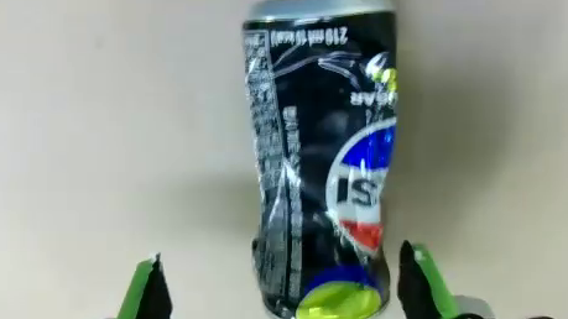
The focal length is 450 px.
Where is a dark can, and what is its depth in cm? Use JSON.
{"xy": [321, 52], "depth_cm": 13.2}
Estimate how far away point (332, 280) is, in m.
0.150
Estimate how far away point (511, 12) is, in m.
0.148
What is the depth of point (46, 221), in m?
0.243
